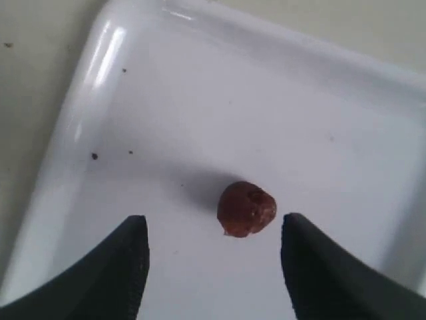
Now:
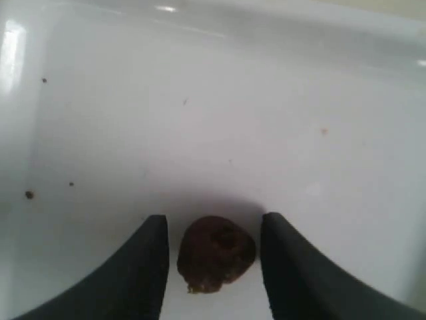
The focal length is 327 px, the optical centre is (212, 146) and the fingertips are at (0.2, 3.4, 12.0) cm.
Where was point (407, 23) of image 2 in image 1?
[388, 68]
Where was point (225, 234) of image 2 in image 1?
[256, 194]
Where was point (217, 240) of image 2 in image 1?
[250, 197]
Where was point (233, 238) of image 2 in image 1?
[261, 197]
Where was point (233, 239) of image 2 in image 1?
[262, 198]
